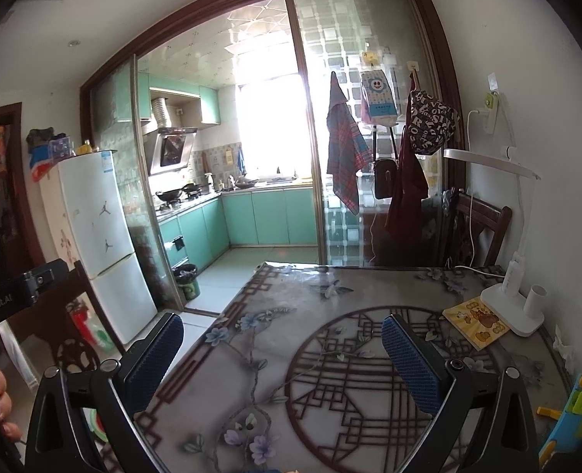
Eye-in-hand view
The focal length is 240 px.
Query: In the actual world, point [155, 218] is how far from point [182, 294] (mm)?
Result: 740 mm or so.
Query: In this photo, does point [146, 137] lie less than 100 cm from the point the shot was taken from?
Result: No.
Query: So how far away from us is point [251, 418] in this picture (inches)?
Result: 12.0 in from the camera.
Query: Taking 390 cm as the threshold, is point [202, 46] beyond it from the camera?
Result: No.
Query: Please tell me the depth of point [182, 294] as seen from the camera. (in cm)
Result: Somewhere near 192.3 cm.
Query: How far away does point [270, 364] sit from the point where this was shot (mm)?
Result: It's roughly 423 mm from the lens.
